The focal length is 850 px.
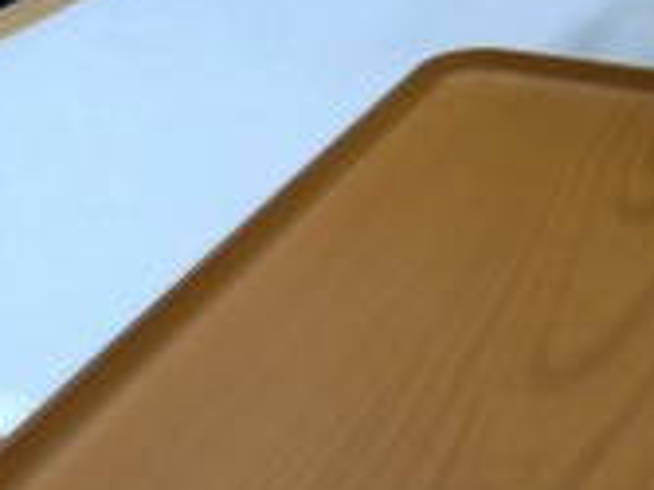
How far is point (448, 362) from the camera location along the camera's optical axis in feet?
0.869

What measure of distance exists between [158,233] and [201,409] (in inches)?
4.27

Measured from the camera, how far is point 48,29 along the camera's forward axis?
0.552 meters

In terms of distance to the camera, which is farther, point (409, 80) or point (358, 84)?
point (358, 84)

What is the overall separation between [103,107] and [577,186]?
245 millimetres

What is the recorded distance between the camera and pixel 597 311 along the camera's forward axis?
0.282m

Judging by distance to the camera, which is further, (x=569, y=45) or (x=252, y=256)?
(x=569, y=45)

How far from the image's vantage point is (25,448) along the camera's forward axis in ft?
0.774

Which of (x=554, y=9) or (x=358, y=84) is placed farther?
(x=554, y=9)

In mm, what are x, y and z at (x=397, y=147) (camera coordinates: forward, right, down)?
(383, 31, -43)

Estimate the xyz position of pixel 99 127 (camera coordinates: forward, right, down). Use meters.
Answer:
(0.428, -0.115, -0.059)

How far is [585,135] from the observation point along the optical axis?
38.0 cm

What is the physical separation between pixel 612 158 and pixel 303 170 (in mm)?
129

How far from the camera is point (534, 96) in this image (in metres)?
0.415

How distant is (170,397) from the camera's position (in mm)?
260

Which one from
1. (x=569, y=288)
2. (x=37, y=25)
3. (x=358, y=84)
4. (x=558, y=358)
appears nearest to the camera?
(x=558, y=358)

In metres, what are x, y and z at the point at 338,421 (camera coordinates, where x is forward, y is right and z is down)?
(0.248, 0.003, 0.052)

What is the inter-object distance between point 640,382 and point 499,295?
2.19 inches

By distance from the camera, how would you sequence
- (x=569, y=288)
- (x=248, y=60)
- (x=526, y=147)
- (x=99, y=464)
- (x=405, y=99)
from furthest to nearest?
1. (x=248, y=60)
2. (x=405, y=99)
3. (x=526, y=147)
4. (x=569, y=288)
5. (x=99, y=464)

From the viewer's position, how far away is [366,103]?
0.428 meters

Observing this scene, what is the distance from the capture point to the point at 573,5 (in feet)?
1.695

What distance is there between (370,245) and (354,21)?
24.3 cm

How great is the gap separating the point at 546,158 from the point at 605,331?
11.2 centimetres
